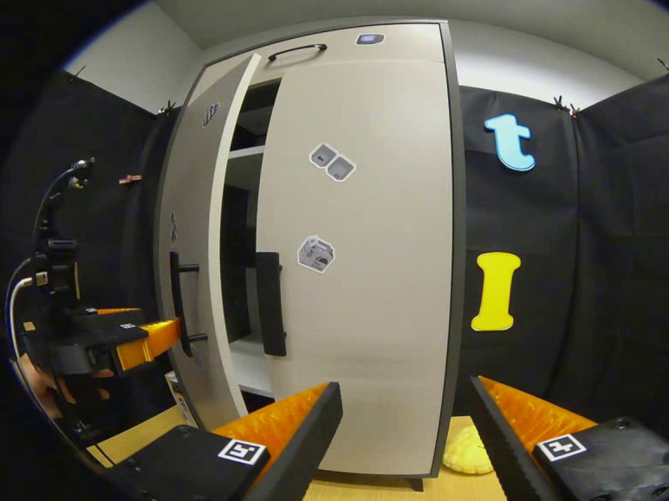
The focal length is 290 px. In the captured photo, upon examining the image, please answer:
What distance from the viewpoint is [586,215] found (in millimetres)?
742

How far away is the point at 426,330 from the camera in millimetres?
310

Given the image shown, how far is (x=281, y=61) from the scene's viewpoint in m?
0.403

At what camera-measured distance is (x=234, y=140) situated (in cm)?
64.1

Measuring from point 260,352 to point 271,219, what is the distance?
0.439m

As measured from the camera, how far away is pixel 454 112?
1.001 ft

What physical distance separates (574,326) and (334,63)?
1222mm

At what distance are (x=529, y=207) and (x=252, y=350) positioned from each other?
1.062 metres

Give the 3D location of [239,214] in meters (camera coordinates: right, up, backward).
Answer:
(-0.265, 0.112, -0.730)

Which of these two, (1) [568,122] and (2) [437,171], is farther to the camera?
(1) [568,122]

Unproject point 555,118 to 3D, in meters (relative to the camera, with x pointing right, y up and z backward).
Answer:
(0.936, 0.715, -0.818)

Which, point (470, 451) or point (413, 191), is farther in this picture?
point (470, 451)

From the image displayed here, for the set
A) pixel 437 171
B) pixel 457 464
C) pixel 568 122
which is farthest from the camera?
pixel 568 122

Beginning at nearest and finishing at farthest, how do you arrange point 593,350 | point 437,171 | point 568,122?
point 437,171 → point 593,350 → point 568,122

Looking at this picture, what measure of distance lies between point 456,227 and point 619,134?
99.9 cm

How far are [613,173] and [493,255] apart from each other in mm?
620

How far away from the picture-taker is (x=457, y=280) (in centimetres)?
30.3

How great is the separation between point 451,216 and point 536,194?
0.841 meters

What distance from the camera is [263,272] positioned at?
0.319 meters

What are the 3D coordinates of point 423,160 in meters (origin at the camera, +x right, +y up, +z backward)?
(0.104, 0.128, -0.313)

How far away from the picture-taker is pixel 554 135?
2.692 ft

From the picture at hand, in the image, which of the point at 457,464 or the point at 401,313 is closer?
the point at 401,313

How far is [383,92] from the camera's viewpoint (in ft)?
1.075
